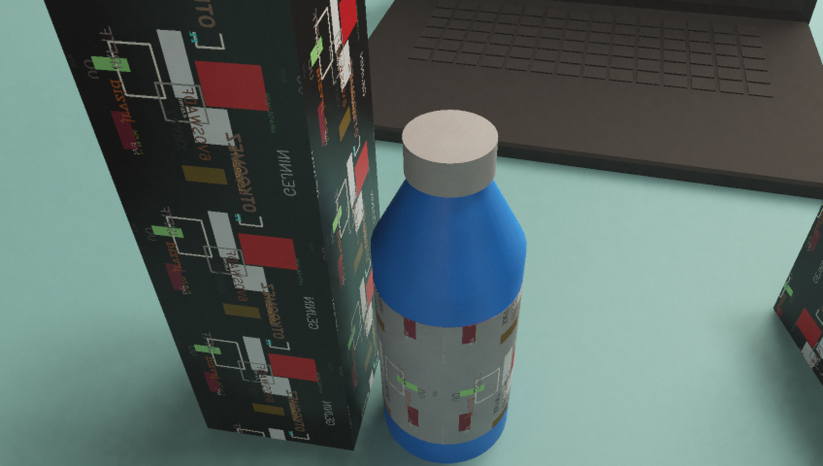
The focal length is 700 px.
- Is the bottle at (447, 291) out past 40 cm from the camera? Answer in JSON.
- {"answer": false}
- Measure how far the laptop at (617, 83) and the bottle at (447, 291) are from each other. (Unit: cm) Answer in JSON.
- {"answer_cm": 33.4}
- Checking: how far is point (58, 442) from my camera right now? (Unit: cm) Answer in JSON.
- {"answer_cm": 30.7}
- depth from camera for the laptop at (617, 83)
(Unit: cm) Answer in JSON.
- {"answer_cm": 50.4}
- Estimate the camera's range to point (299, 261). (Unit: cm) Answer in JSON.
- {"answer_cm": 22.8}
